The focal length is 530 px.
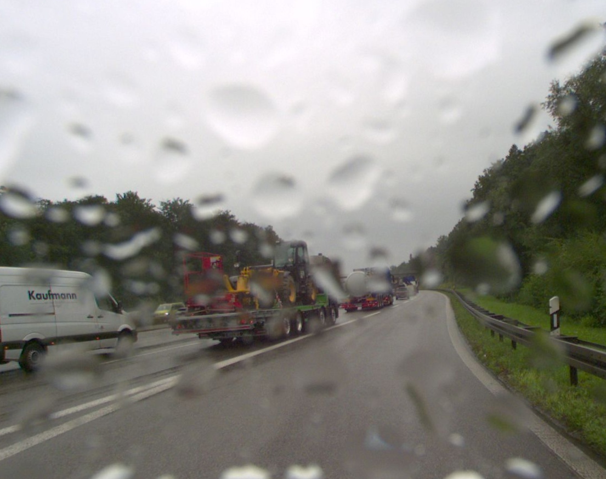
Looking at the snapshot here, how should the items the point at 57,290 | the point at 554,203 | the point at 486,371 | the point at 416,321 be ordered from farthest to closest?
the point at 554,203 > the point at 416,321 > the point at 57,290 > the point at 486,371

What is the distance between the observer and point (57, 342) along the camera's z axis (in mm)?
14574

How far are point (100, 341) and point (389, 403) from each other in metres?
11.8

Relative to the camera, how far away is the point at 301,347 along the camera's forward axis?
47.3ft

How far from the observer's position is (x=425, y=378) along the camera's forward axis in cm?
860

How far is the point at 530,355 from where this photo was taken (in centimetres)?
956

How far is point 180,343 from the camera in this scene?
15.9m

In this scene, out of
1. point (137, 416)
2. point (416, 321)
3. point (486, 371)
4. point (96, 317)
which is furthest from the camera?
point (416, 321)

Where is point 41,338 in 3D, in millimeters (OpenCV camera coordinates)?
(-6587, 2568, 14198)

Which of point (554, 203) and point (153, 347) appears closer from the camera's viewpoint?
point (153, 347)

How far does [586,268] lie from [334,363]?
14.9 metres

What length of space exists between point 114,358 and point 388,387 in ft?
30.8

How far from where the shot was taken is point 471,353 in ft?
39.2

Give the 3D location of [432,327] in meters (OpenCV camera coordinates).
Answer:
(5.06, 3.35, 19.74)

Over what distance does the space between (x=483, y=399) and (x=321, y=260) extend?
16.8 metres

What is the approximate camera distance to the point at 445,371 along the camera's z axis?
30.9 feet

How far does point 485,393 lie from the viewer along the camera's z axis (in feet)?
23.5

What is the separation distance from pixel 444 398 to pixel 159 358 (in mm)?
8671

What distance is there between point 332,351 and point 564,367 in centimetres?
609

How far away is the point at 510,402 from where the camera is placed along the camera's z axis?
6.63 m

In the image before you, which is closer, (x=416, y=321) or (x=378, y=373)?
(x=378, y=373)

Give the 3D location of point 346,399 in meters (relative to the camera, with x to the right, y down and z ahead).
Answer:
(0.63, 2.19, 7.16)

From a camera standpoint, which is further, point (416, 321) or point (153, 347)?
point (416, 321)
